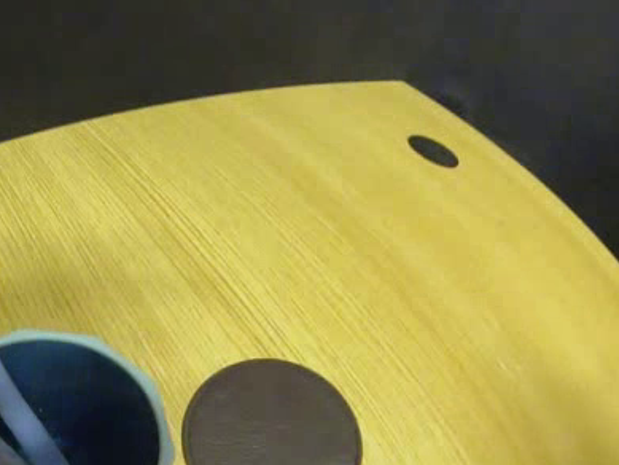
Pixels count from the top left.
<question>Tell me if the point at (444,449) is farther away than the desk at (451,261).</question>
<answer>No.</answer>
